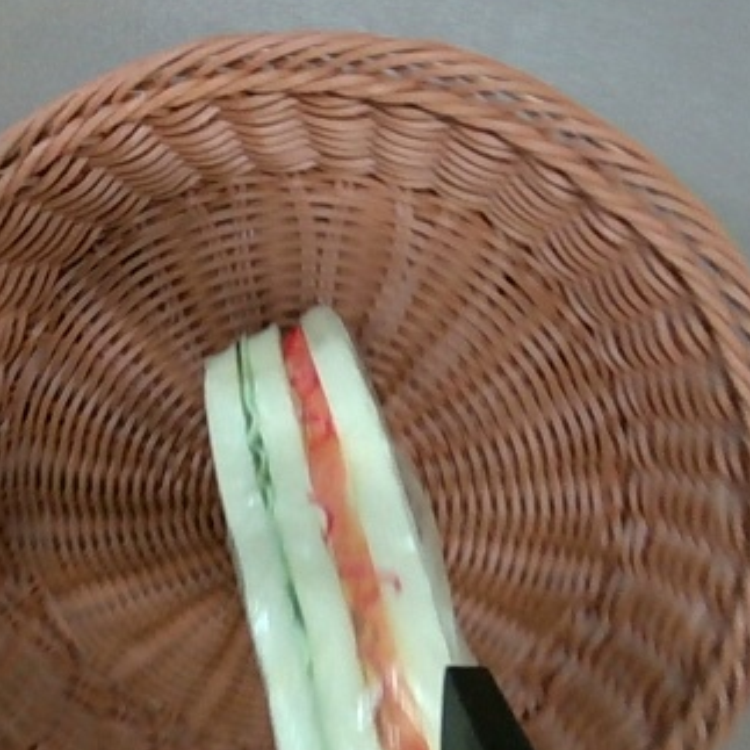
fingers to the sandwich forward along the tool axis	73 millimeters
the sandwich L-R distance from jaws	33 millimeters to the right
the reddish-brown woven basket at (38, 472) from gripper fingertips	171 millimeters
